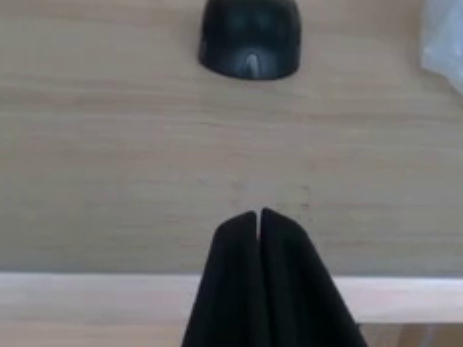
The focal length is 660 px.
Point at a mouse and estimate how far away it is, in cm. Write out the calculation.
Position in the image: (249, 39)
Endpoints: (203, 31), (299, 31)
Size in the image = 299 − 203 = 96 px
Physical size ≈ 4.9 cm
Depth = focal length × physical size / size in the image = 660 × 4.9 / 96 = 33.7 cm
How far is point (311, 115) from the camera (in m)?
0.301
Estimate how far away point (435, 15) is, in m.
0.342
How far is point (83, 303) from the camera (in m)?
0.211
